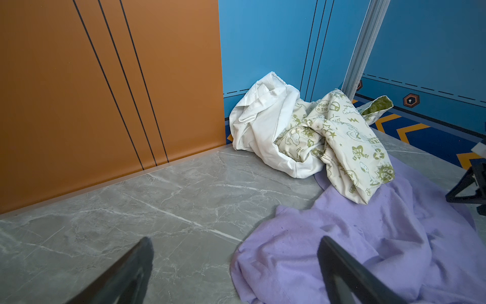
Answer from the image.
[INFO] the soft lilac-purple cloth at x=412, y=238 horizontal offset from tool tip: Right: 12.6in
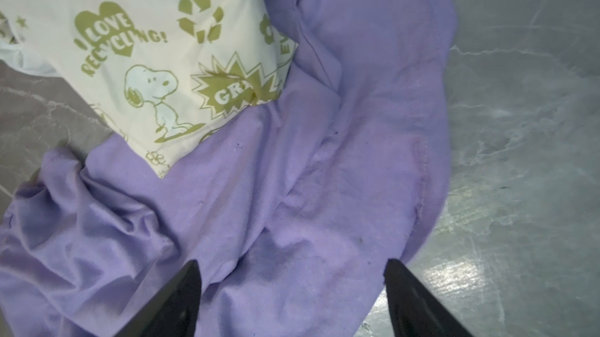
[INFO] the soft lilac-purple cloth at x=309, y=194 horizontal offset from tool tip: Right: 0.6in
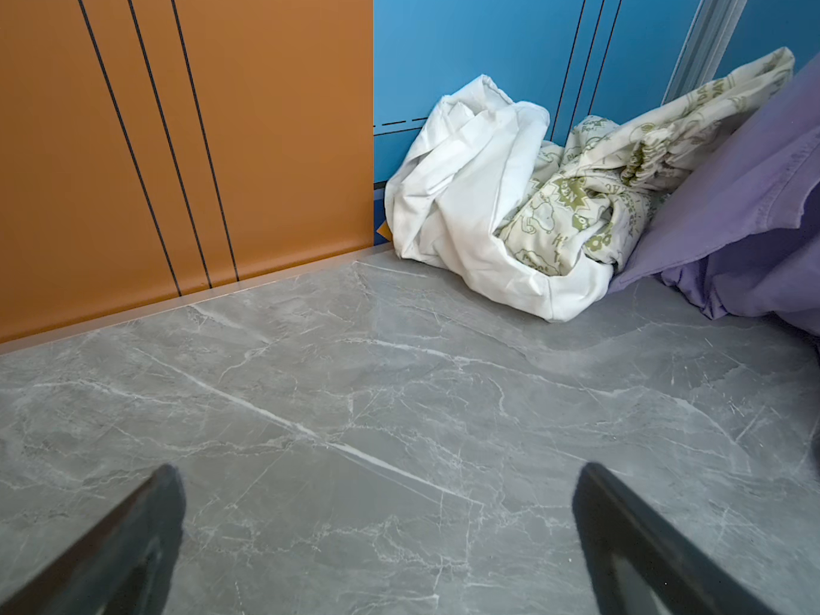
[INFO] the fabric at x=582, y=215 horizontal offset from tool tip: Right: 8.4in
